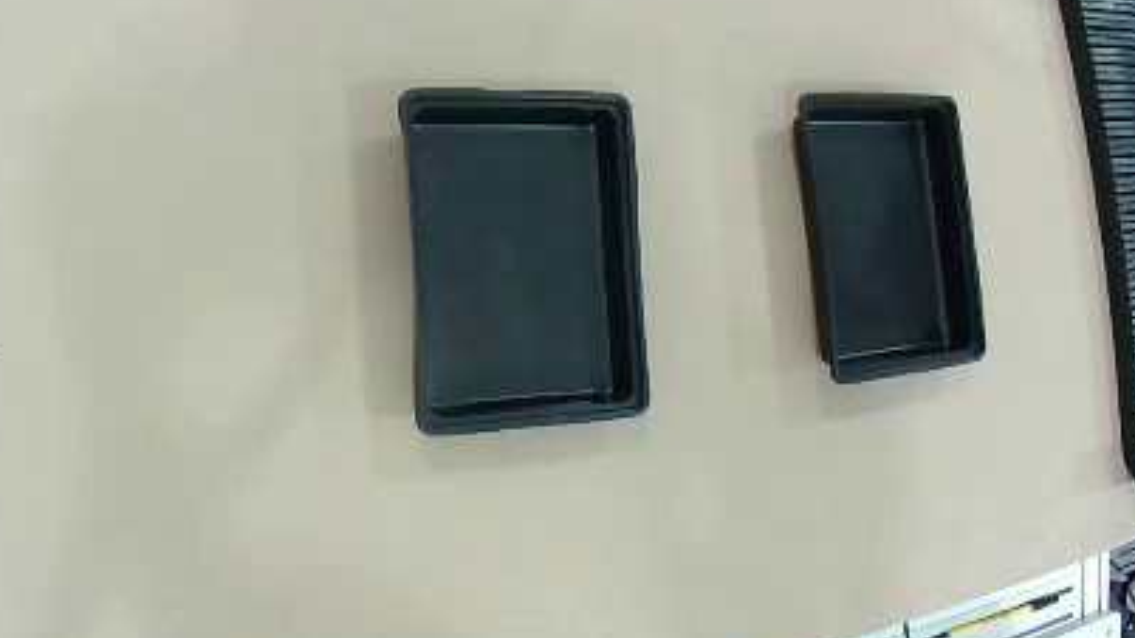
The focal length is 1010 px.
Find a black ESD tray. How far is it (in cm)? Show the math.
Pixel: (529, 328)
Edges: (517, 95), (533, 425)
Span in pixels = sqrt((533 - 517)^2 + (425 - 95)^2) = 330 px
True span: about 19.0 cm
Depth = focal length * true span / span in pixels = 1010 * 19.0 / 330 = 58.2 cm
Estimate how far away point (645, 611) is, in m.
0.631
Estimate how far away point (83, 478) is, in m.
0.515
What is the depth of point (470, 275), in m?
0.579
